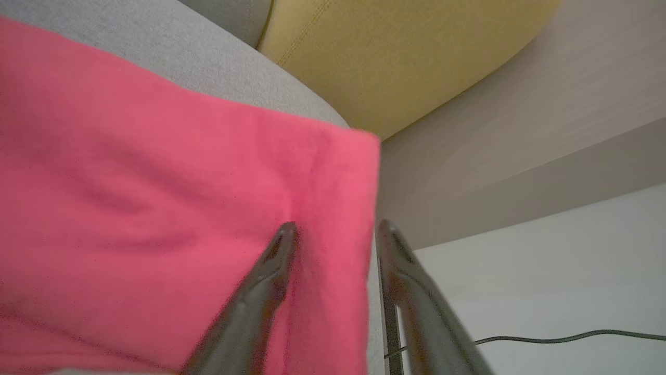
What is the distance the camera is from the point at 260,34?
17.22 inches

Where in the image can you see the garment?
(156, 208)

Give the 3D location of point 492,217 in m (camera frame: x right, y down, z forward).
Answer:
(0.332, 0.020, 0.530)

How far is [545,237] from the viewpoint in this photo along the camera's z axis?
0.520 meters

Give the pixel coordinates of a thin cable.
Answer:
(546, 341)

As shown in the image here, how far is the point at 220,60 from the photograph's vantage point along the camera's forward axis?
0.249 m

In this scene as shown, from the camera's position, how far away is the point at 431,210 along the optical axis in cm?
48.6

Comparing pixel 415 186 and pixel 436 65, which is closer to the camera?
pixel 436 65

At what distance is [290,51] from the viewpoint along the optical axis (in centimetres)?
39.6

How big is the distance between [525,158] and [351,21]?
1.042 ft

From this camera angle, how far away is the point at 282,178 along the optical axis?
128 mm

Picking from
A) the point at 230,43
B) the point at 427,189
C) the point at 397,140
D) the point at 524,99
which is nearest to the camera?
the point at 230,43

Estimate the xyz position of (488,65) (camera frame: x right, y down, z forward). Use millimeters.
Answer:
(249, -229, 404)

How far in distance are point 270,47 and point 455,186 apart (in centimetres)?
38.7

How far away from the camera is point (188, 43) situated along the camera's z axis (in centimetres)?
22.9

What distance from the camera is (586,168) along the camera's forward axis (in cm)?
37.2

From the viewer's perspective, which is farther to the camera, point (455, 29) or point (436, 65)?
point (436, 65)

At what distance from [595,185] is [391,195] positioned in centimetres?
34.8
